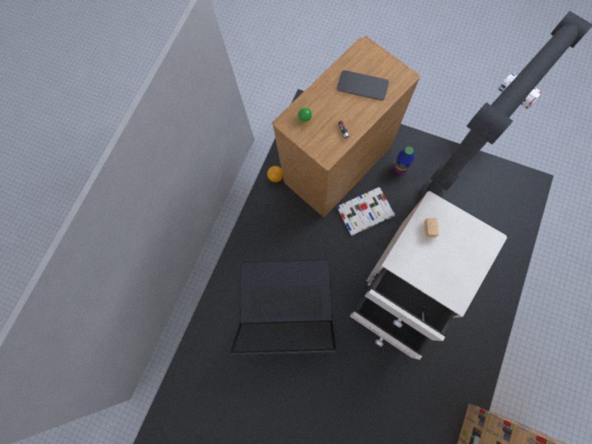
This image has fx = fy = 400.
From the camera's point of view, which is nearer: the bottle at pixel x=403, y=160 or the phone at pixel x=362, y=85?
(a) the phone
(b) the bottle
(a) the phone
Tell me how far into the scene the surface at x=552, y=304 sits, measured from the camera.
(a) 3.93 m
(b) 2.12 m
(b) 2.12 m
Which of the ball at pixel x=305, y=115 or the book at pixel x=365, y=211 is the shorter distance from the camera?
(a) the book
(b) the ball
(b) the ball
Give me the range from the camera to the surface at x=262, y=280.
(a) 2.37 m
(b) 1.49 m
(b) 1.49 m
